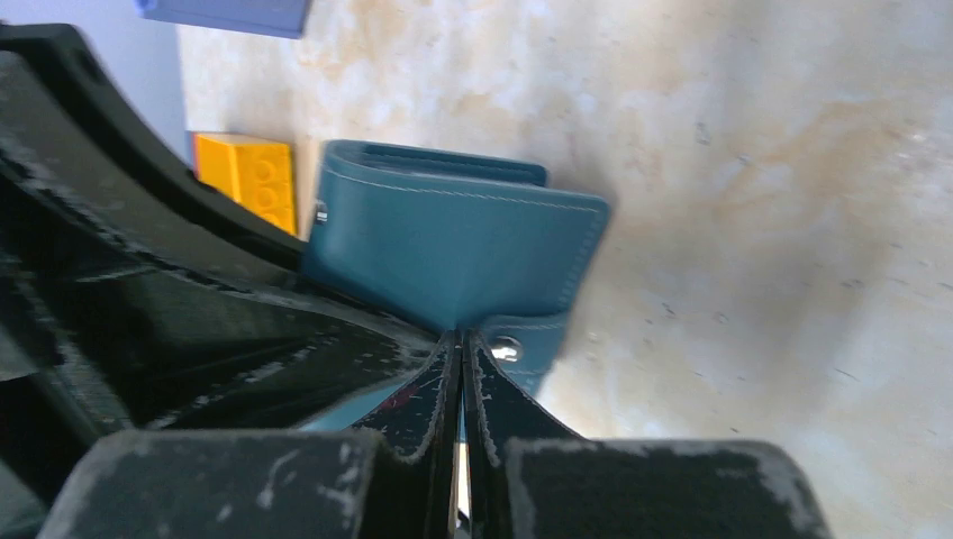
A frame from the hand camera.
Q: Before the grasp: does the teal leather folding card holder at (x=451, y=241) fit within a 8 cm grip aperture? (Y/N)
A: Y
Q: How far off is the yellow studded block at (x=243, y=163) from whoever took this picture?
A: About 28 cm.
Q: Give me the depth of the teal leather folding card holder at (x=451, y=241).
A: It's 13 cm away.
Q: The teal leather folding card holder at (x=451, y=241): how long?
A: 8 cm.
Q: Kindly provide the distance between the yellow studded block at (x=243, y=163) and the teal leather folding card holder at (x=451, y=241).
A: Roughly 21 cm.
